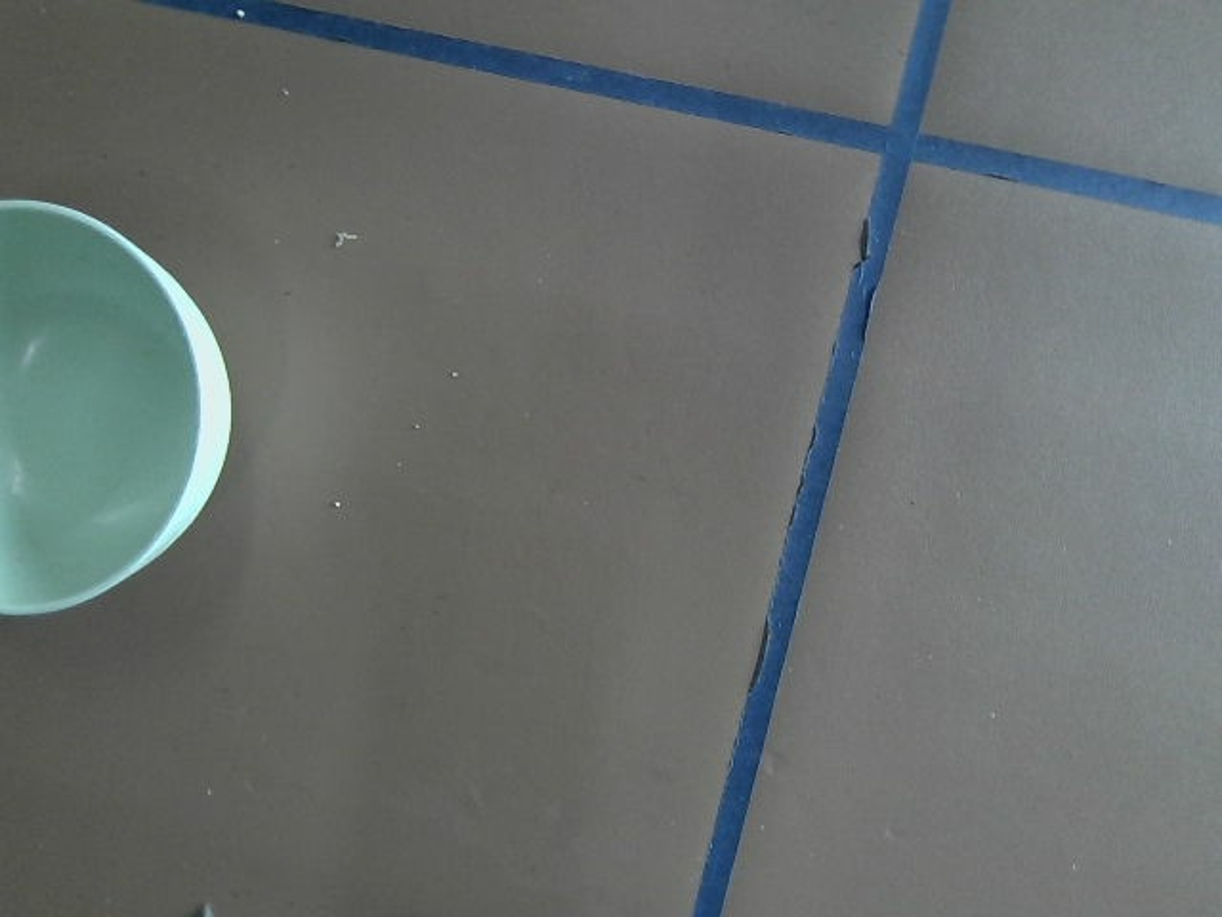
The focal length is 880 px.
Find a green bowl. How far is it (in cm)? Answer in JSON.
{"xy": [111, 367], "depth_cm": 33.5}
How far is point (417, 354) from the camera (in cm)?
33.3
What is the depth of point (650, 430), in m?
0.326
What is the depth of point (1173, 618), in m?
0.312
